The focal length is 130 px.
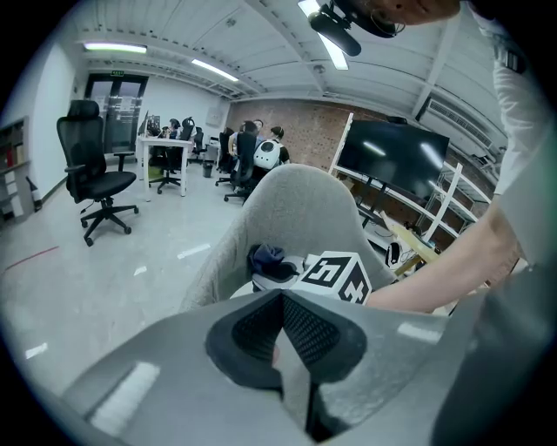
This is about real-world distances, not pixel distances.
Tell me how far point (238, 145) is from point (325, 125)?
2.120 metres

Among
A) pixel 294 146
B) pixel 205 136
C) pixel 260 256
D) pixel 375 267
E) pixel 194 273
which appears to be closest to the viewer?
pixel 260 256

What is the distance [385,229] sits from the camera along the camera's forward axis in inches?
86.95

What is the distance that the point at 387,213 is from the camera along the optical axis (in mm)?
2113

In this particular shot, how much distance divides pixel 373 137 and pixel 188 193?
2.575 metres

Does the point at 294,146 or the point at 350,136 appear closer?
the point at 350,136

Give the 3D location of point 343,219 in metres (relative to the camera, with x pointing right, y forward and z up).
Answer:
(0.167, 0.329, 0.011)

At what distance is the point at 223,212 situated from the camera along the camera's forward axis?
1.549 m

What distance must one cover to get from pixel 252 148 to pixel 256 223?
4.984ft

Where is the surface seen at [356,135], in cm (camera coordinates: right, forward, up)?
(95.4, 133.1, 111.3)

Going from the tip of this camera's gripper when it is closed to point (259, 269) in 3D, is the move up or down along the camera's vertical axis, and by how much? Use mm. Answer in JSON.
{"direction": "down", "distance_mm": 34}

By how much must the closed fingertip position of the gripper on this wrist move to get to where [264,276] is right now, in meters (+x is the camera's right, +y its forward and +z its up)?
(-0.037, 0.122, -0.043)

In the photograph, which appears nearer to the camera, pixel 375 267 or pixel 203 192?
pixel 375 267

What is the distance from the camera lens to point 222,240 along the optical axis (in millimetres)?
193

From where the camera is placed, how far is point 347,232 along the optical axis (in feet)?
1.100

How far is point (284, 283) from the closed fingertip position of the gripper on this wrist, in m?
0.102

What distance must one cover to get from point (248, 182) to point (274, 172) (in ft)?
5.152

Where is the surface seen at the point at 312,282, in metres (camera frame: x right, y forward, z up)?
(0.035, 0.136, -0.064)

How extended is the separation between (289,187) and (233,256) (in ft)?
0.555

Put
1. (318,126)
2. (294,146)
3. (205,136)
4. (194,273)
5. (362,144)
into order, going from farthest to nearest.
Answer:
(205,136)
(294,146)
(318,126)
(362,144)
(194,273)

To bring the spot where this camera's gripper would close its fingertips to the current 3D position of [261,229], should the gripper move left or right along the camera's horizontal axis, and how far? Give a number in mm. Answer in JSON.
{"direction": "left", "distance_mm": 44}

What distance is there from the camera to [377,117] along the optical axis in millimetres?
1814

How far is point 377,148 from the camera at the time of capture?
1.170m

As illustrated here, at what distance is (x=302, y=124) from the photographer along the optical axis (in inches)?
105.64

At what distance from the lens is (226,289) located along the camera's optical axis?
0.654 feet

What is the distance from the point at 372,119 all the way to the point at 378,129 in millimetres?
1432
